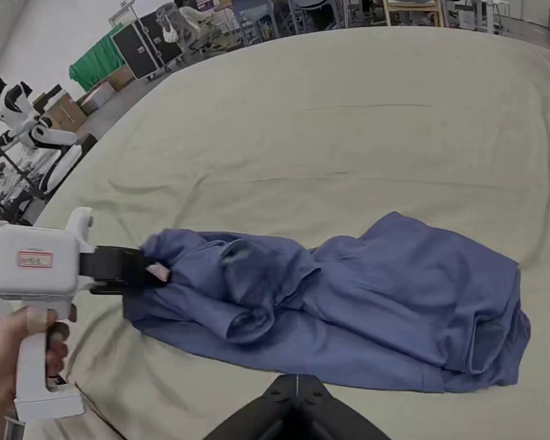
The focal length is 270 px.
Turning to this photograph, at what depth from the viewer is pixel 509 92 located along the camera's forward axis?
418 millimetres

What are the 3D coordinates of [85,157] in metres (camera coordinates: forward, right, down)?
(1.048, -0.860, -0.315)

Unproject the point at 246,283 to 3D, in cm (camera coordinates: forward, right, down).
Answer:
(27.1, -2.9, 6.4)

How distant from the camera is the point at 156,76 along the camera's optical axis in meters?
4.82

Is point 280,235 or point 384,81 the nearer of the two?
point 280,235

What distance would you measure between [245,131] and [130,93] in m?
5.87

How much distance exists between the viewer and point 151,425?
236mm

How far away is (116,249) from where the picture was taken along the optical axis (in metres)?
0.28

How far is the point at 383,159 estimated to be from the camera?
38.5 centimetres

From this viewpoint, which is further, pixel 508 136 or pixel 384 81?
pixel 384 81

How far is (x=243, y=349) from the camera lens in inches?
10.43

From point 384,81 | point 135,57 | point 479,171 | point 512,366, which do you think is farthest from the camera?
point 135,57

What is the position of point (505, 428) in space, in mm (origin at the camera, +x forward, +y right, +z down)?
(127, 202, 173)

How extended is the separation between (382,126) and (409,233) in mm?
251

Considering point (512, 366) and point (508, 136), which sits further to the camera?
point (508, 136)

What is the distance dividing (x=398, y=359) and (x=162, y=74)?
5962mm

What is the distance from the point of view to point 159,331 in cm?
31.5

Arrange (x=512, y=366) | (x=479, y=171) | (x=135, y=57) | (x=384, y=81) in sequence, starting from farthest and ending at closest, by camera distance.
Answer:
(x=135, y=57) > (x=384, y=81) > (x=479, y=171) > (x=512, y=366)

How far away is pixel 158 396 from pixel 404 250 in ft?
1.08

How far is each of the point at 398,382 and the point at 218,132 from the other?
603 millimetres

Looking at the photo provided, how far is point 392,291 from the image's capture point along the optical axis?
0.778ft

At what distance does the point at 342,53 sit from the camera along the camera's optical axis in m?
0.76

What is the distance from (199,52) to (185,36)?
0.43 metres
